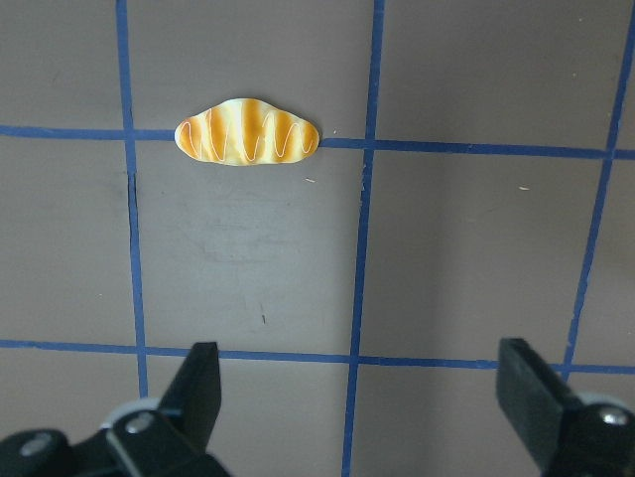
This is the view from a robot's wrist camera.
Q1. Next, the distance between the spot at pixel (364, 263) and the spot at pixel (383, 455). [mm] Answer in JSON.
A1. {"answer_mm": 245}

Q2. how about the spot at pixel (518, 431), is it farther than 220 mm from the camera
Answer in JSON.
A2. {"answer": false}

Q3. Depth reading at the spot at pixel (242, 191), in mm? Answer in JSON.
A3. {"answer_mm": 477}

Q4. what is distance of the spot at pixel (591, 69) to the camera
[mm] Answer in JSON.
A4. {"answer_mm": 442}

